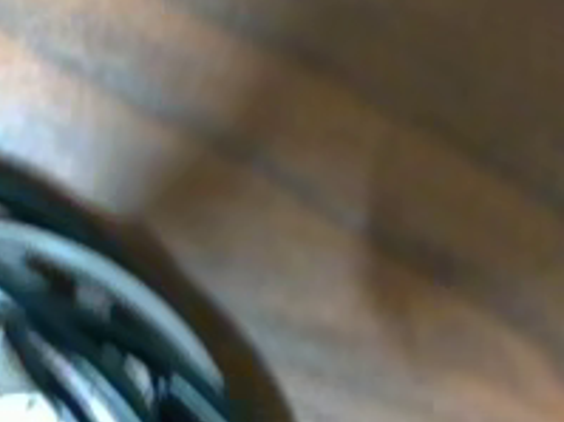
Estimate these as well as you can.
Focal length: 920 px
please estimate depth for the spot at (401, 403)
Approximately 0.127 m

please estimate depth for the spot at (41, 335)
Approximately 0.119 m

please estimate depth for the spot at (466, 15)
Approximately 0.117 m

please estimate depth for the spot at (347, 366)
Approximately 0.126 m

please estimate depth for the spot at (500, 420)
Approximately 0.128 m

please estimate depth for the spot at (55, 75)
Approximately 0.117 m

